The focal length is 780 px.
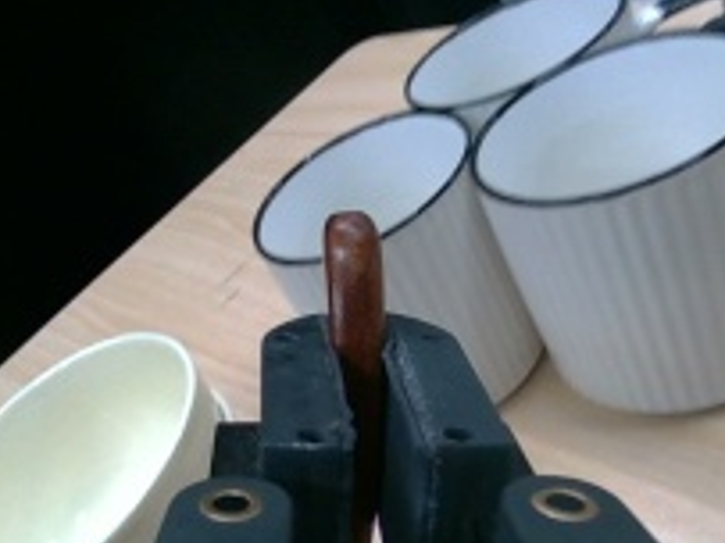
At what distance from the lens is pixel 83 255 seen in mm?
1392

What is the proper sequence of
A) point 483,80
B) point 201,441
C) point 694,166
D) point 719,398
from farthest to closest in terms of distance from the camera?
point 483,80, point 719,398, point 201,441, point 694,166

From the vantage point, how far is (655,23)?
0.309 metres

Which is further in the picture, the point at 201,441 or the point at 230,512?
the point at 201,441

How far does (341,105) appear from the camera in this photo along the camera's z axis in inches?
24.15

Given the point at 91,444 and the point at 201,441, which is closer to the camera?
the point at 201,441

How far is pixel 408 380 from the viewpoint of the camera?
0.298 feet

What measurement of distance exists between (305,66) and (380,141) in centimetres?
142.8

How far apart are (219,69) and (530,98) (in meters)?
1.362

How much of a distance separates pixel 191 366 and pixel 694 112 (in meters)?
0.179

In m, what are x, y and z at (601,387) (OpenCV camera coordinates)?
(0.079, 0.039, 0.265)

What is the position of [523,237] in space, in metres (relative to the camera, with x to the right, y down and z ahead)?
(0.046, -0.010, 0.235)

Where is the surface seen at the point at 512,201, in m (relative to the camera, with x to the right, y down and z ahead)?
(0.042, -0.019, 0.228)

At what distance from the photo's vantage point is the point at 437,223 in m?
0.252

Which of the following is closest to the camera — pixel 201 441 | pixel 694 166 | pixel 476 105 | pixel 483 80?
pixel 694 166

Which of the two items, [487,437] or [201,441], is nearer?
[487,437]

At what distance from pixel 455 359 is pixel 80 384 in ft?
0.782

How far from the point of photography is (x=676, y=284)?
0.225 m

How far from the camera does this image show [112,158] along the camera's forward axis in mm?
1412

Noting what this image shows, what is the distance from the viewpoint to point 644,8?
310mm

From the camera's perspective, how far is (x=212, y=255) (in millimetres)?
518

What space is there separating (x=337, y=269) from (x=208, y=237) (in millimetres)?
455

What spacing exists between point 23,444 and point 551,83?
238 mm
